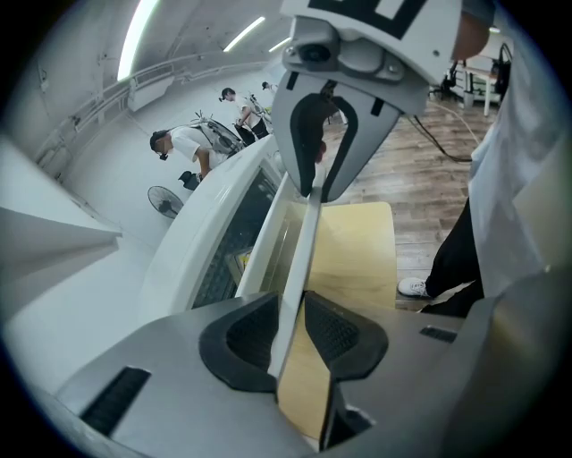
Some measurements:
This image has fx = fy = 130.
the surface at <178, 284> z distance from camera: 0.11 m
the surface at <332, 217> depth (from camera): 0.39 m
distance camera to the surface at <393, 293>: 0.22 m
depth reading for the surface at <166, 246>: 0.20 m
the surface at <361, 119> distance from lens: 0.07 m
nearer the camera, the surface at <348, 181> or the surface at <403, 170>: The surface at <348, 181>
distance between the surface at <178, 284> and the surface at <403, 170>: 1.65 m
